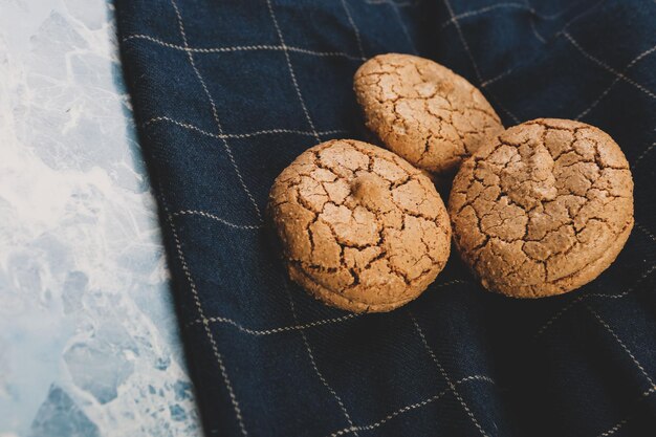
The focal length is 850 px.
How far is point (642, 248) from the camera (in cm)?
27.8
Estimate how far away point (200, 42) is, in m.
0.30
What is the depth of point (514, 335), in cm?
28.1
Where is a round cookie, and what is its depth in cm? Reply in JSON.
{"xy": [543, 209], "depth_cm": 26.6}
